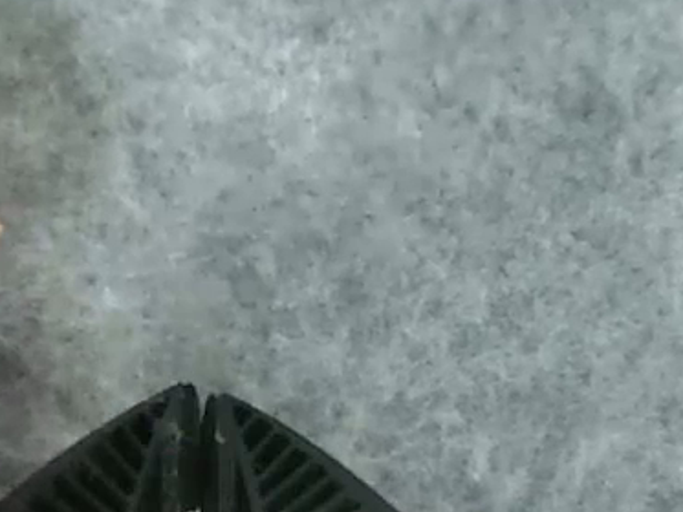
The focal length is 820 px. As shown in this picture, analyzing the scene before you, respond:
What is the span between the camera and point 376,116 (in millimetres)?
126

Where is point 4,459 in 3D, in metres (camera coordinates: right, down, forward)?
(-0.050, 0.030, 0.119)

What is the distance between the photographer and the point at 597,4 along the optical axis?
5.15 inches

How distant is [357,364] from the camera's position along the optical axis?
0.127 m

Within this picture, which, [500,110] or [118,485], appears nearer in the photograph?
[118,485]

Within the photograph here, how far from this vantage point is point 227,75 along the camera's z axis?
0.399 feet

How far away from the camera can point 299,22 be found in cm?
12.3

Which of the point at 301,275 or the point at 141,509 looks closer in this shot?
the point at 141,509

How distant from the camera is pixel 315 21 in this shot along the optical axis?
0.405 ft

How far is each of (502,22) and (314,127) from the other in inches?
1.28

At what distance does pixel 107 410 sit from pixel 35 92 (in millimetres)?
48

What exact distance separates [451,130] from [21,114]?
2.51 inches

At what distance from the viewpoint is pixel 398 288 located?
5.02 inches

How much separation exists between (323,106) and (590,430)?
6.6 centimetres

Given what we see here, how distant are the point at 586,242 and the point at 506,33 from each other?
34mm

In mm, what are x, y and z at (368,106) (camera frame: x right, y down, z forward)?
(4, -22, 126)

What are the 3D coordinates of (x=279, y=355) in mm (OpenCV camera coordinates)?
(-9, 15, 125)

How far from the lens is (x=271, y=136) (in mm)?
123

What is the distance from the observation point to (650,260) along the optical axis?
134 millimetres

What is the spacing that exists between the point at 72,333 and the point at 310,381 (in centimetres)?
3.7
